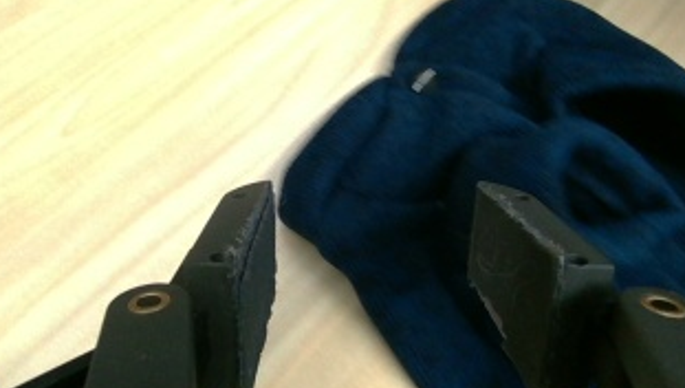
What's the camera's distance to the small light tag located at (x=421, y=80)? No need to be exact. 21 cm
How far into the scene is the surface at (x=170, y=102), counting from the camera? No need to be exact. 21 cm
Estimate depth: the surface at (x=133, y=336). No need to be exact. 6 cm
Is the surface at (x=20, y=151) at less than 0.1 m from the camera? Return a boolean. false
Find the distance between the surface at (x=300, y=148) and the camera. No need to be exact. 20 cm
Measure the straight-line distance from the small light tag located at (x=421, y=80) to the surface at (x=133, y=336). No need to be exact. 17 cm
